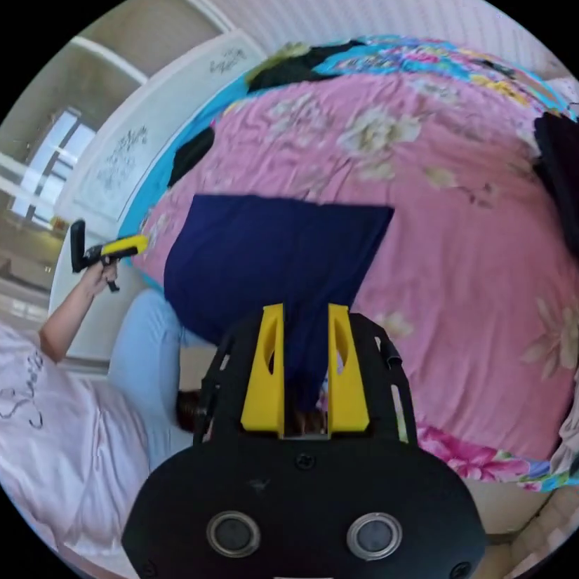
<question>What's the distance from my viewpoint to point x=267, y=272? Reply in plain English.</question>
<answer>Point x=267, y=272 is at a depth of 29.6 cm.</answer>
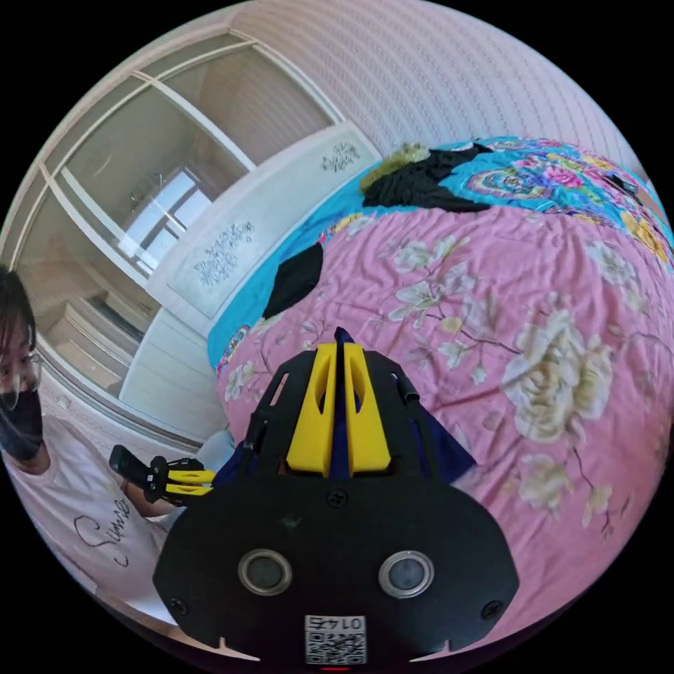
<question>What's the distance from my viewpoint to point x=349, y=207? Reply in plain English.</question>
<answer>Point x=349, y=207 is at a depth of 85.1 cm.</answer>
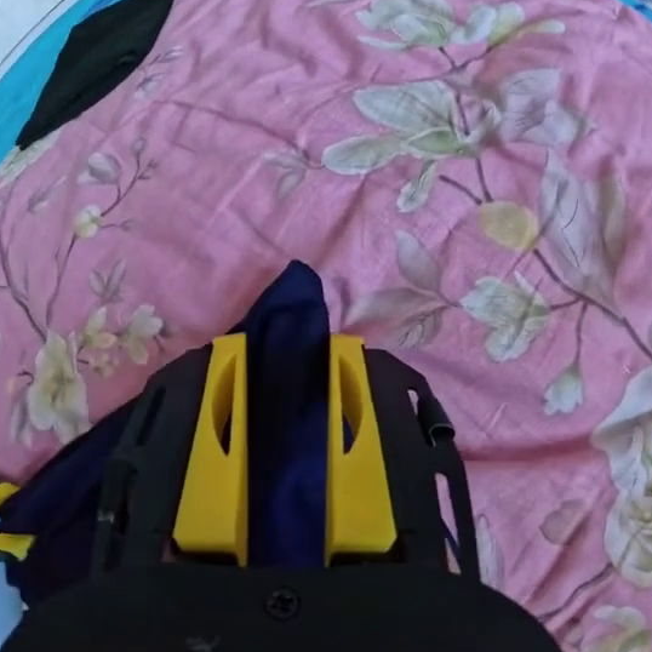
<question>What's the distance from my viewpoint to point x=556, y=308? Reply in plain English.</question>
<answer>Point x=556, y=308 is at a depth of 14.9 cm.</answer>
